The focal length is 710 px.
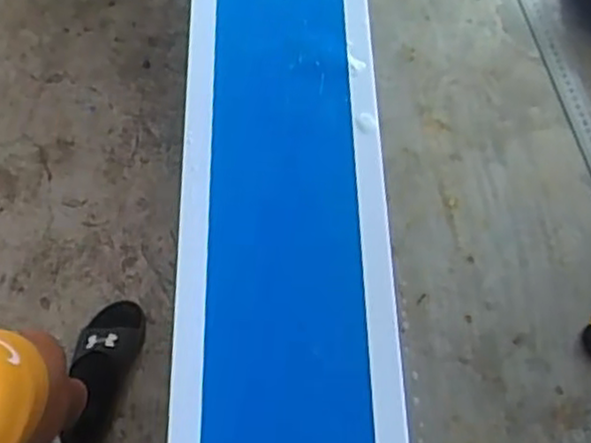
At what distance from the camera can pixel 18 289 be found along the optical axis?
4.559ft

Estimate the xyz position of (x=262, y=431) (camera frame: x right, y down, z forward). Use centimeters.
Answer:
(-3.0, 18.7, 65.2)

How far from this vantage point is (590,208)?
712mm

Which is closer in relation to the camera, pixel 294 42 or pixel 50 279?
pixel 294 42

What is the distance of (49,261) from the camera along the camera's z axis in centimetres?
141.8

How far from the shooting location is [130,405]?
1.327 metres

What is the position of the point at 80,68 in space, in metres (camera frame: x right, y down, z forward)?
(-0.502, -0.358, 1.605)

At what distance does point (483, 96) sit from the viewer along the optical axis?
763 millimetres

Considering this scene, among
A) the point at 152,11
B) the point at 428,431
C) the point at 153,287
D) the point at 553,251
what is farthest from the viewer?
the point at 152,11

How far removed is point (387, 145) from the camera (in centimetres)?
73.1

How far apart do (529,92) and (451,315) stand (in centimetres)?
26.6

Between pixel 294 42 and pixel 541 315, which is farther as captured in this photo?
pixel 294 42

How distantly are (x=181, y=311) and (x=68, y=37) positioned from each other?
117.6cm

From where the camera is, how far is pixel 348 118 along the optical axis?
739 mm

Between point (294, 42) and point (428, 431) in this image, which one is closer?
point (428, 431)

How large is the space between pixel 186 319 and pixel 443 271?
0.804ft

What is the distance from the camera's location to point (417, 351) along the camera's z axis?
2.125 feet

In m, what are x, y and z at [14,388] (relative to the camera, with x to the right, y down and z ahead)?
(-0.279, 0.165, 0.700)

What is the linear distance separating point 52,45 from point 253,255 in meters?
1.167

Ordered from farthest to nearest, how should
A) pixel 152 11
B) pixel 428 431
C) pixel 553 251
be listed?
pixel 152 11 > pixel 553 251 > pixel 428 431

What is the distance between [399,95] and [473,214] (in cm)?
15.0

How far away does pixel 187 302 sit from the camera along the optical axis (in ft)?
2.220

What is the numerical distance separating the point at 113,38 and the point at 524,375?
129.1cm
